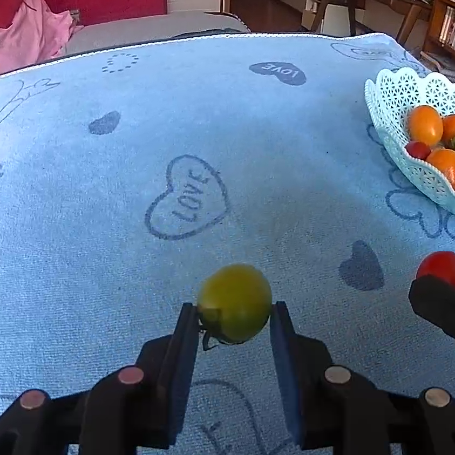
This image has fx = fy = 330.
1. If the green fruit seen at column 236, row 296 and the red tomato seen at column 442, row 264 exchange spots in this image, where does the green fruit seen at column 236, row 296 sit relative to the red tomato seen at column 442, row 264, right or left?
right
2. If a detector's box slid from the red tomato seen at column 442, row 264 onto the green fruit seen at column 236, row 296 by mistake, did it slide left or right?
left
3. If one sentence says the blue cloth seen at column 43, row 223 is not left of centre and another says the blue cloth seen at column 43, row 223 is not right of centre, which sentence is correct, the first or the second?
the second
